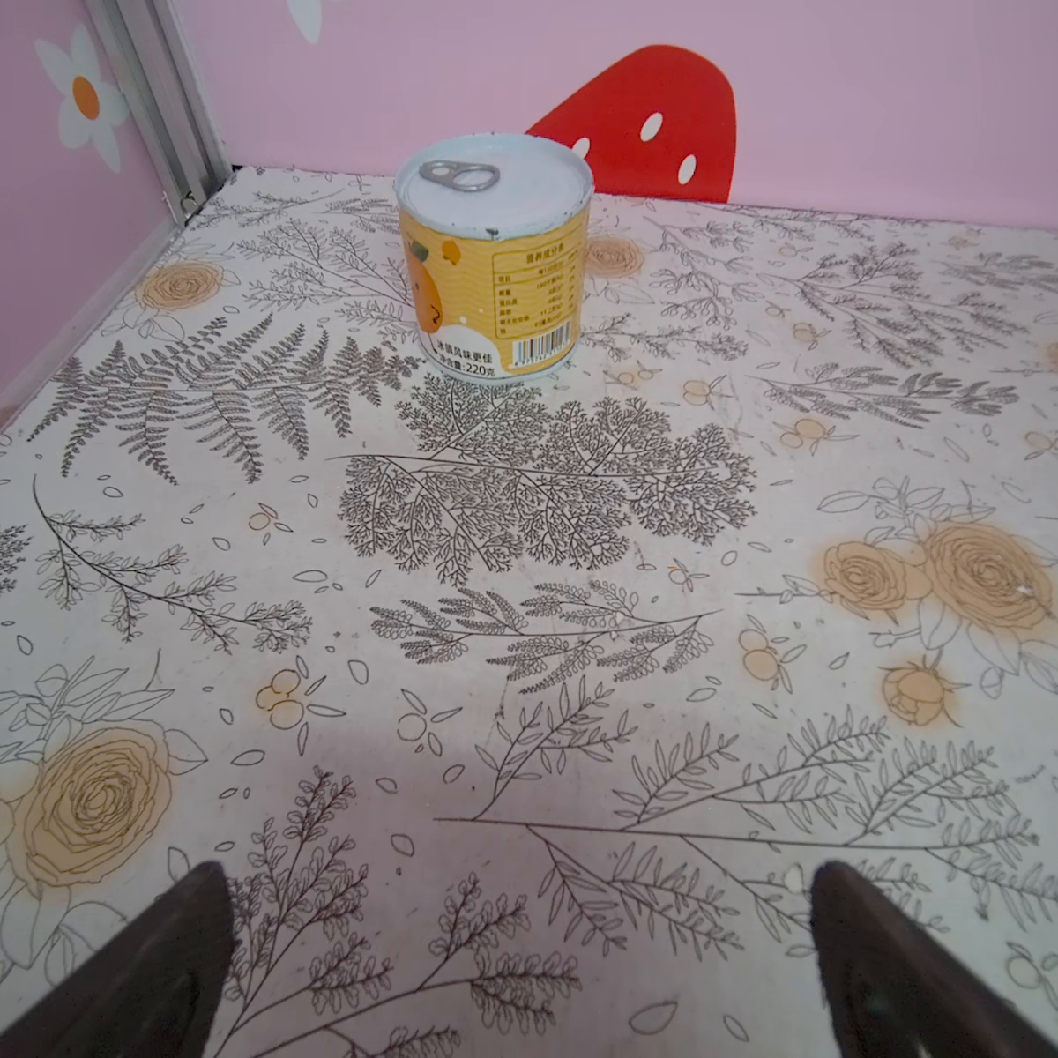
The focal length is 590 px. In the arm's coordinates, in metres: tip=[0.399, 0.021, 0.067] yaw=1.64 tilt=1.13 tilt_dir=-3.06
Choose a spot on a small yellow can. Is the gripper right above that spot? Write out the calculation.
Small yellow can: at (495, 266)
Where the gripper would land: (527, 949)
Gap right in the image ≈ -0.008 m
Gap up in the image ≈ 0.191 m
Image right, in the arm's axes = (cos(yaw), sin(yaw)) = (cos(1.64), sin(1.64)) = (-0.069, 0.998)
Image up, in the arm's axes = (-sin(yaw), cos(yaw)) = (-0.998, -0.069)
Move = gap right * image right + gap up * image up = -0.008 * (-0.069, 0.998) + 0.191 * (-0.998, -0.069) = (-0.190, -0.021) m
Goal = tip + move = (0.399, 0.021) + (-0.190, -0.021) = (0.209, 0.000) m
Distance to move = sqrt((-0.190)^2 + (-0.021)^2) = 0.191 m
Lined up (within 0.02 m)? 0.191 >= 0.02, so no
